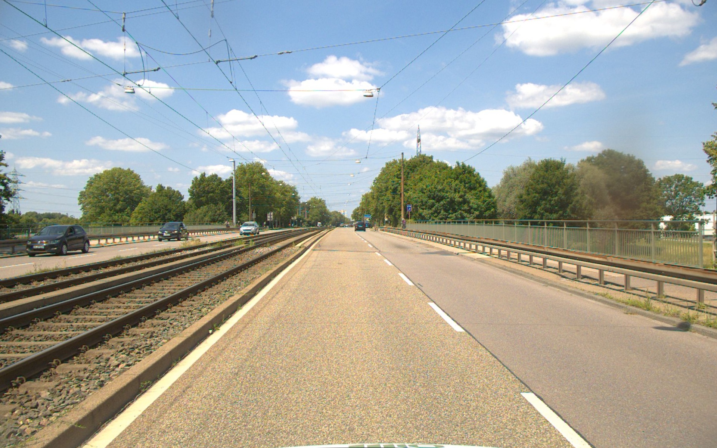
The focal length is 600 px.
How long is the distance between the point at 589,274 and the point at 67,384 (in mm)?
13982

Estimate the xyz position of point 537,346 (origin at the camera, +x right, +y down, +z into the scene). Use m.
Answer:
(2.18, 1.50, 7.56)

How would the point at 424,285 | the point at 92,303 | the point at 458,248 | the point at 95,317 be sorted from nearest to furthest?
1. the point at 95,317
2. the point at 92,303
3. the point at 424,285
4. the point at 458,248

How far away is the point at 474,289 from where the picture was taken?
1395 centimetres

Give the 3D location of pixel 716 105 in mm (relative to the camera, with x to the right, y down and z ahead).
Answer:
(11547, -3599, 19754)

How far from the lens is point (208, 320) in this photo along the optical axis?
8.37 m

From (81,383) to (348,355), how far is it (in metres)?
2.80

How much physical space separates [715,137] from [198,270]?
16149 mm

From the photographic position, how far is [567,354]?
7.13 m

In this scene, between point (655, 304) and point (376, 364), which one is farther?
point (655, 304)

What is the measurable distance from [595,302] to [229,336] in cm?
767

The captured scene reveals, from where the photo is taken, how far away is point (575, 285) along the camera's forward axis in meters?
14.4

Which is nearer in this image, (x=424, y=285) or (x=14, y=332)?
(x=14, y=332)

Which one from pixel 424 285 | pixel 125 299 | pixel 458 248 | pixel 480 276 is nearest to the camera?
pixel 125 299

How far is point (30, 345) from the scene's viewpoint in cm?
719

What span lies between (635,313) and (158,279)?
10417 millimetres

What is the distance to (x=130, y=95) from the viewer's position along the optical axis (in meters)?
35.5

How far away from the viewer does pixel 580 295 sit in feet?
43.9

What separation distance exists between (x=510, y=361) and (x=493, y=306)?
4530mm

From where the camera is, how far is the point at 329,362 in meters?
6.59

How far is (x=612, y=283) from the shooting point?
1455cm

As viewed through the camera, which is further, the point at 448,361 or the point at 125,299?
the point at 125,299

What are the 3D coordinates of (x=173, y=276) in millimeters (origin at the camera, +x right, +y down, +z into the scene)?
(-4943, 1375, 15591)
